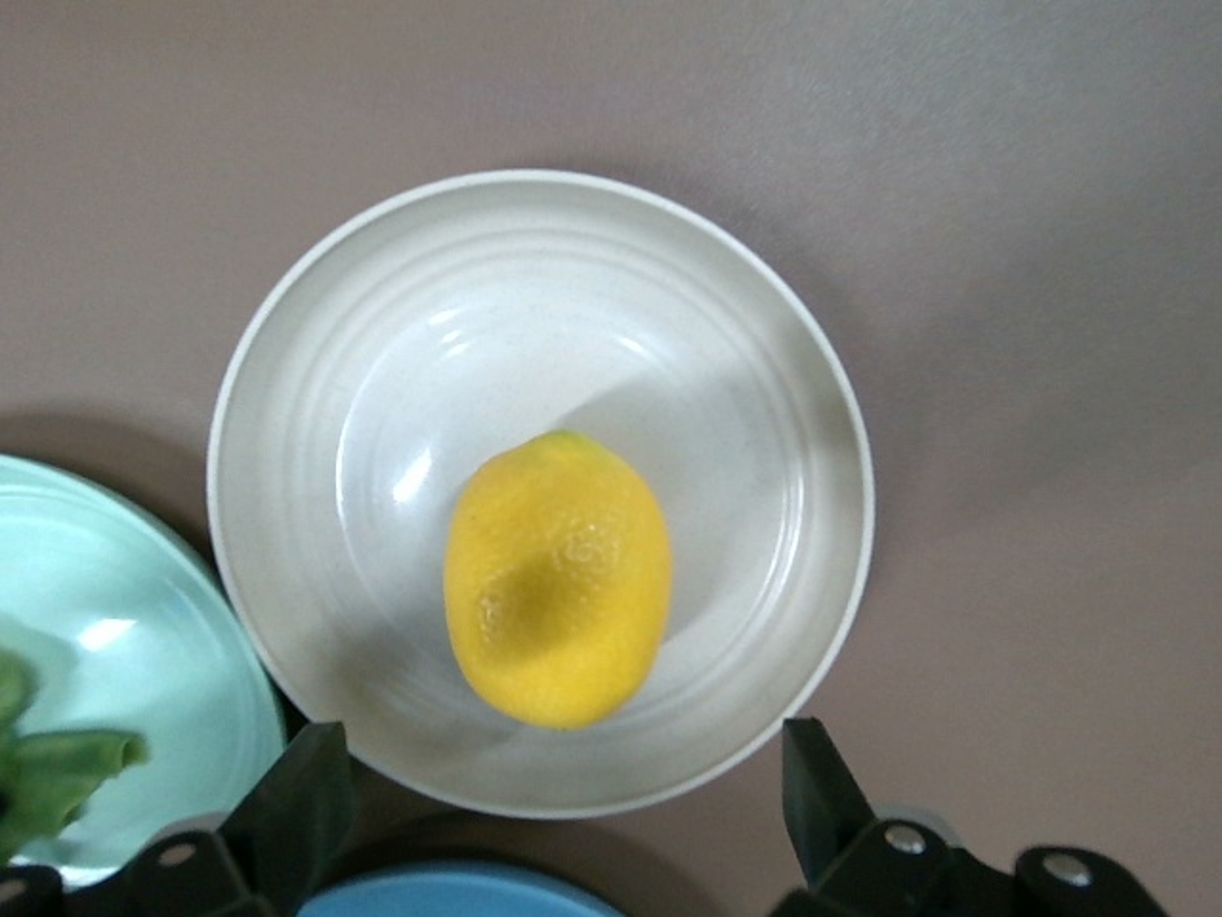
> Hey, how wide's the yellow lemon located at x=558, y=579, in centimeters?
~5.8 centimeters
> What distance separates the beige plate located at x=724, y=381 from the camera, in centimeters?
~21.9 centimeters
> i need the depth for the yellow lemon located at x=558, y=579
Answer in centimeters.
~17.6 centimeters
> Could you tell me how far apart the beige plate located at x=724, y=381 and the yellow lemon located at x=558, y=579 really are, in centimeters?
~8.2 centimeters
